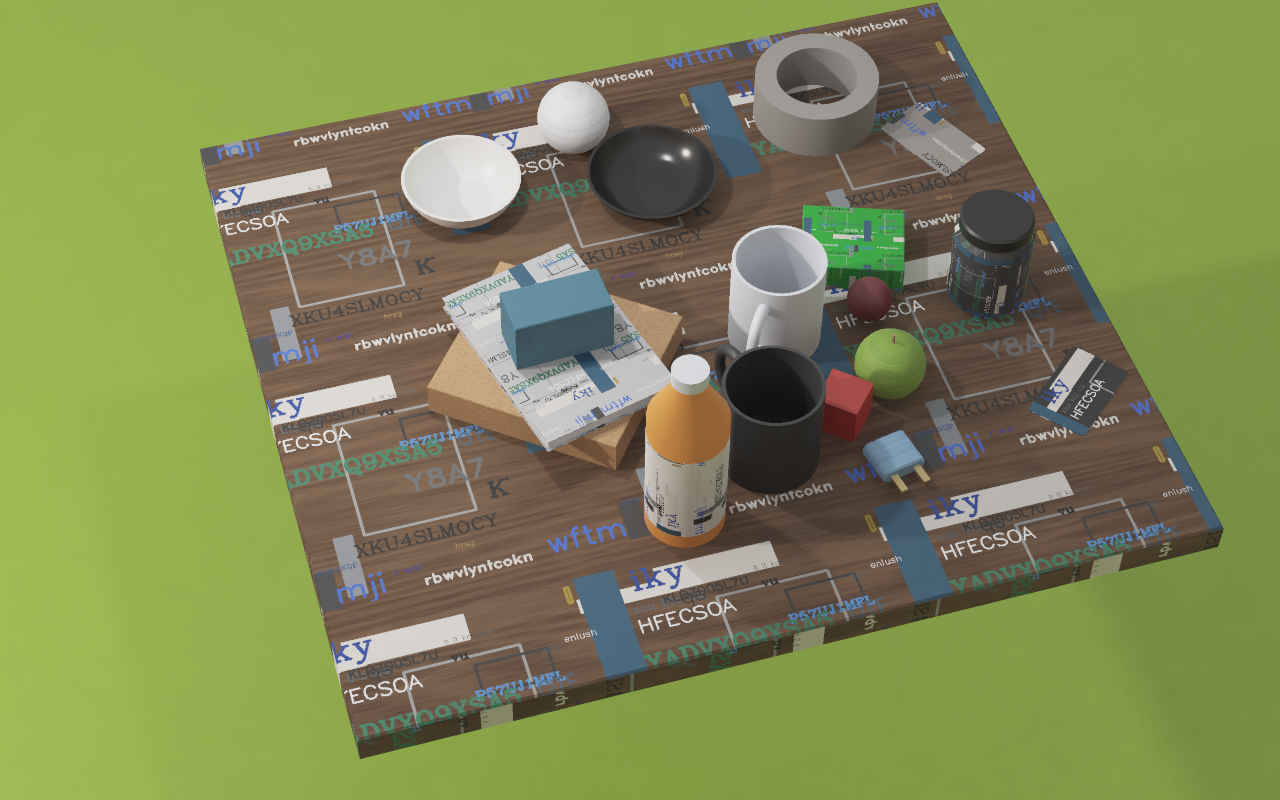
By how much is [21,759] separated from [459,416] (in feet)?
2.85

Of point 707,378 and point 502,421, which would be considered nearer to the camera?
point 707,378

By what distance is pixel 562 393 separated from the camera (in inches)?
84.60

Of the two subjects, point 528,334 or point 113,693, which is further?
point 113,693

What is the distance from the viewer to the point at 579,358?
2.17 m

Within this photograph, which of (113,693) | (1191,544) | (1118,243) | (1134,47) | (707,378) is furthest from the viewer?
(1134,47)

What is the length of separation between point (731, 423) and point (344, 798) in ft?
2.83

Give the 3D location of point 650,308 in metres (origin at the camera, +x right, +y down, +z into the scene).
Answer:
(0.009, -0.079, 2.227)

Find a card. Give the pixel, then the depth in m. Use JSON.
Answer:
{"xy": [1078, 391], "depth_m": 2.213}

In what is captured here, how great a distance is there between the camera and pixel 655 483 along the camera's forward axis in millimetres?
2057

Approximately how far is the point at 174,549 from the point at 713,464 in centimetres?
110.4

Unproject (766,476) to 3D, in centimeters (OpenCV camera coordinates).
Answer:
(10.5, 6.3, 212.2)

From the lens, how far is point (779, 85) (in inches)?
95.47

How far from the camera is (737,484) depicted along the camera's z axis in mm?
2147

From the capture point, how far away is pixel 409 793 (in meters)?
2.75

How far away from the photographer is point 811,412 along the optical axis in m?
2.08

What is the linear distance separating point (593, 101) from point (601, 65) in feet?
3.72

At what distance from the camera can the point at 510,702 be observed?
201.1cm

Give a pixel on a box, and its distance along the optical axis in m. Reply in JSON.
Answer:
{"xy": [557, 318], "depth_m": 2.131}
